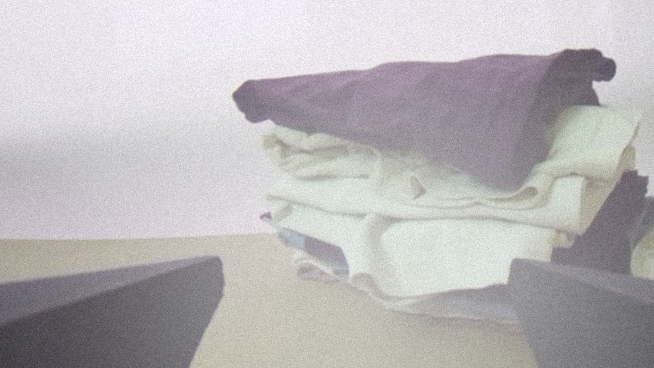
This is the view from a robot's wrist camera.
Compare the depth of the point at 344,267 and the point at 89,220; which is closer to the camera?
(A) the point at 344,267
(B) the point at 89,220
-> A
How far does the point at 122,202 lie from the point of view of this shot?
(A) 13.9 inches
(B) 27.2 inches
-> B
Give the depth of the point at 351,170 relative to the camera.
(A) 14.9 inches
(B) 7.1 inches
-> A
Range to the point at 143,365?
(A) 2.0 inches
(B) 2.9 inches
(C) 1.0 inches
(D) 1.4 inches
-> B
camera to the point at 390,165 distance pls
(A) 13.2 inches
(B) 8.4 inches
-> A
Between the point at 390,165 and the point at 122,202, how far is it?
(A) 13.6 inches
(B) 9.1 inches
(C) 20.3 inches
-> C
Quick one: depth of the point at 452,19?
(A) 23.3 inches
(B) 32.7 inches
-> A
